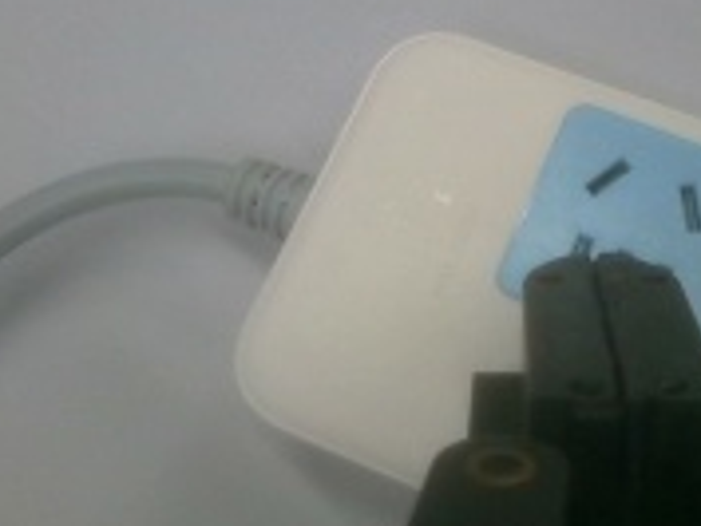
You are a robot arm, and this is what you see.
Question: Guess how far the point at 152,49 is from the lens. (Unit: millimetres) Leave out the unit.
Answer: 191

Question: Depth to the point at 53,500, please. (Unit: millimetres) Leave out the unit.
Answer: 167

Question: Find the depth of the point at 675,452. (Unit: millimetres) Leave out the unit.
Answer: 75

